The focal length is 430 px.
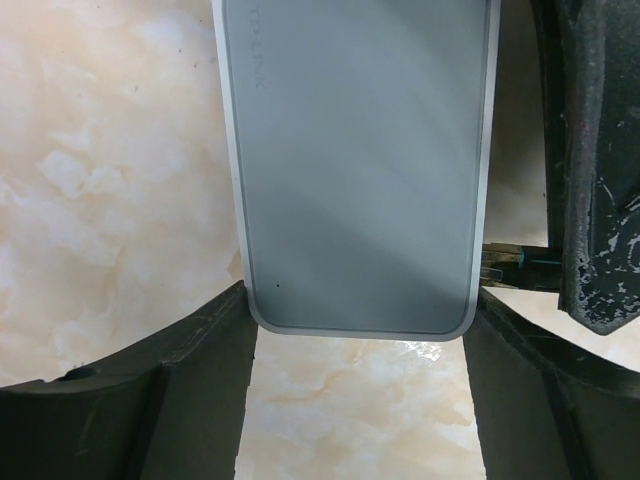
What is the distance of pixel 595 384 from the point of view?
65 mm

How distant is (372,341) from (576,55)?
0.407 ft

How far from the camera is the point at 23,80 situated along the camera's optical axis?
157 mm

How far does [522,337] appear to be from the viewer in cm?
9.3

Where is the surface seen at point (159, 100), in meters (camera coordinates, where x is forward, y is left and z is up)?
(0.152, 0.055, 0.048)

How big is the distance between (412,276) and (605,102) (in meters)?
0.065

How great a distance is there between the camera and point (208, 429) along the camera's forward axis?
0.101 m

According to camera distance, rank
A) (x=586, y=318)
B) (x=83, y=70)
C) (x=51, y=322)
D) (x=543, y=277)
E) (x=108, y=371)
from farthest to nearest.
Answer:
(x=51, y=322) > (x=83, y=70) > (x=543, y=277) > (x=586, y=318) > (x=108, y=371)

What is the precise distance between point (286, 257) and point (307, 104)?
44 millimetres

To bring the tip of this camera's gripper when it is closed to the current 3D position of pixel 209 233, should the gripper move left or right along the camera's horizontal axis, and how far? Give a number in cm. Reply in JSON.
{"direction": "left", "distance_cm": 5.4}

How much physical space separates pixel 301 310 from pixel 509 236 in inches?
3.09

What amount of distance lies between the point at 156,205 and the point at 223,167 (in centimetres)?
3.0

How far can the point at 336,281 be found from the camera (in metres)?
0.127

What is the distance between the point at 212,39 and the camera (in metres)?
0.144

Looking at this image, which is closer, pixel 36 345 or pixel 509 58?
pixel 509 58

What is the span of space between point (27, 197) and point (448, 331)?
0.160m

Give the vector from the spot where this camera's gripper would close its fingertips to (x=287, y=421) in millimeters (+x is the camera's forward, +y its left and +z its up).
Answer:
(37, 27, -58)

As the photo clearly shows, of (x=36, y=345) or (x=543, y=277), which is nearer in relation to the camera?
(x=543, y=277)

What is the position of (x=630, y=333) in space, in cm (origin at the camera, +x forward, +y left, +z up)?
(15.4, -11.9, -3.6)

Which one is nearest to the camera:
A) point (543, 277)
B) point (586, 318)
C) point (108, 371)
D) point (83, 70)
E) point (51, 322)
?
point (108, 371)

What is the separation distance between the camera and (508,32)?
0.131 m

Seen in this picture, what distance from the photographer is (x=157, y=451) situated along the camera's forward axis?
77 millimetres

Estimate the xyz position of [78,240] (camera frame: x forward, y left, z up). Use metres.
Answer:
(0.173, 0.092, 0.000)

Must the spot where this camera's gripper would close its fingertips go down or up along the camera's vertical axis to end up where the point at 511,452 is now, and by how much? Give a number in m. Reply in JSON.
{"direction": "down", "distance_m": 0.031}

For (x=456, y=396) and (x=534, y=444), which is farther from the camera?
(x=456, y=396)

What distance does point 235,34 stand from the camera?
0.109m

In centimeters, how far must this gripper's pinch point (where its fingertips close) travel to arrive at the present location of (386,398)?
5.6
